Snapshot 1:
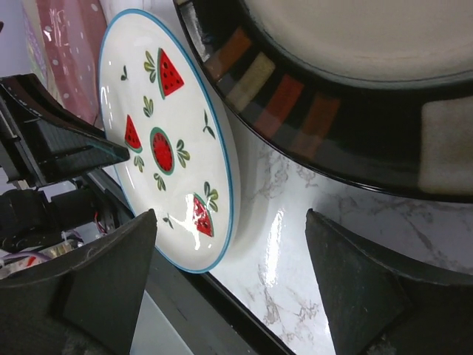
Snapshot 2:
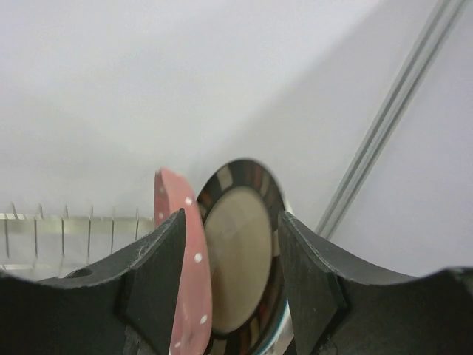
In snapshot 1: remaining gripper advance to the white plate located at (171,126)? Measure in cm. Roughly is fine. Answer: 10 cm
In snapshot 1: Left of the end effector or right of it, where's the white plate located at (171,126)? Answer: left
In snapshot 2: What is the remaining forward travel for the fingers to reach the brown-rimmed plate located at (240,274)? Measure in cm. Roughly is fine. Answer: 4 cm
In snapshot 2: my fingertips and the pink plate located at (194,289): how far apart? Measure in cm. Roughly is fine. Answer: 11 cm
